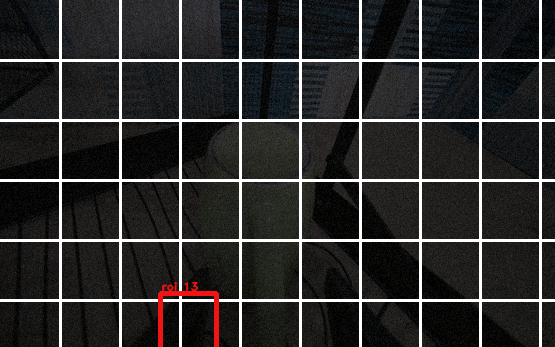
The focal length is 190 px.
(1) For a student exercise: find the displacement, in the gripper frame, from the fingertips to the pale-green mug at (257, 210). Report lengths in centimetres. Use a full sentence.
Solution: To land the fingertips on the pale-green mug at (257, 210), translate the gripper 0.5 cm to the left, 3.3 cm up and 0.7 cm forward.
